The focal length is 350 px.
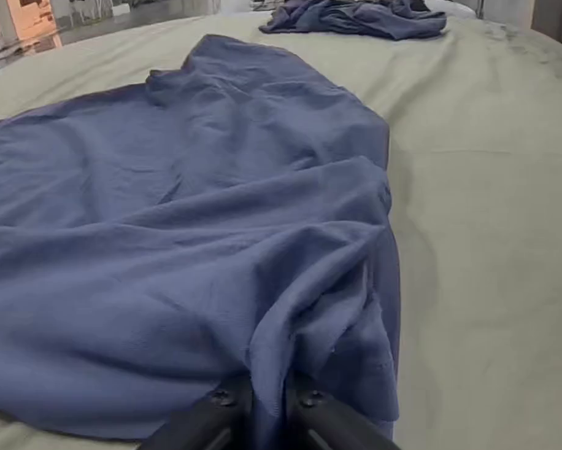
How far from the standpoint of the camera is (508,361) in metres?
0.128

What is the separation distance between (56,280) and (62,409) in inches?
2.61

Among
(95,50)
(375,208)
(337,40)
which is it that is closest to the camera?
(375,208)

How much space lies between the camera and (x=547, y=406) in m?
0.109

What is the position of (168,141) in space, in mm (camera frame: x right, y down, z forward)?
(-89, -67, 265)

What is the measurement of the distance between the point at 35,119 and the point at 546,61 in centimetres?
84.4

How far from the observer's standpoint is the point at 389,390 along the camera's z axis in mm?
111

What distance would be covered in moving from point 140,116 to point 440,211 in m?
0.276

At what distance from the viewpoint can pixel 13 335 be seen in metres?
0.127

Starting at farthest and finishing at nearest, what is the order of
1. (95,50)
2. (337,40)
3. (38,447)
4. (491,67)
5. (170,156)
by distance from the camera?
(95,50) → (337,40) → (491,67) → (170,156) → (38,447)

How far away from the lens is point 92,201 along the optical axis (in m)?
0.213

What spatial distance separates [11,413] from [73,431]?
0.124ft

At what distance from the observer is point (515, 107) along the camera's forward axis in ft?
1.062

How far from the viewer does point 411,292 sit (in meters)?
0.159

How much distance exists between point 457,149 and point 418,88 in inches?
5.10

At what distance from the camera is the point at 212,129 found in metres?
0.260

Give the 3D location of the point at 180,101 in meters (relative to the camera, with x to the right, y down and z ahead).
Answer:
(-0.097, -0.120, 0.315)

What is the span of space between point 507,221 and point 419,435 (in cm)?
14.8

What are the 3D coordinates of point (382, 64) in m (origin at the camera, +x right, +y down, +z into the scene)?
(0.132, -0.207, 0.411)

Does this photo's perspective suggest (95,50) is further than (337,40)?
Yes

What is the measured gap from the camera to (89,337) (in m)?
0.126

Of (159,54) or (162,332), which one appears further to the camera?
(159,54)

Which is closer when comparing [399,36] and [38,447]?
[38,447]
